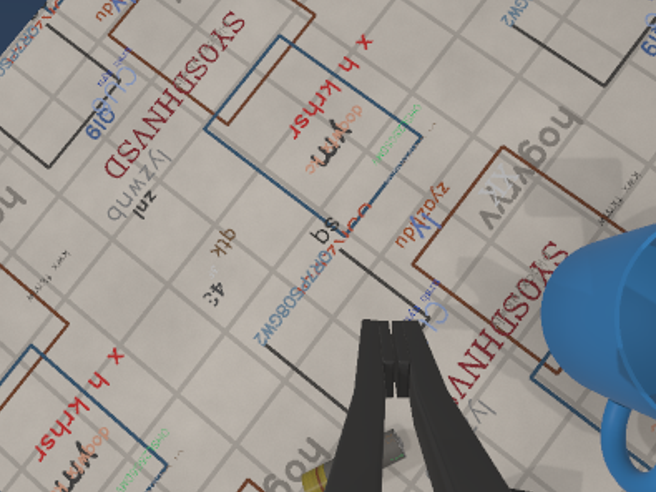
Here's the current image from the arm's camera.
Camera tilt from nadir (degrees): 9
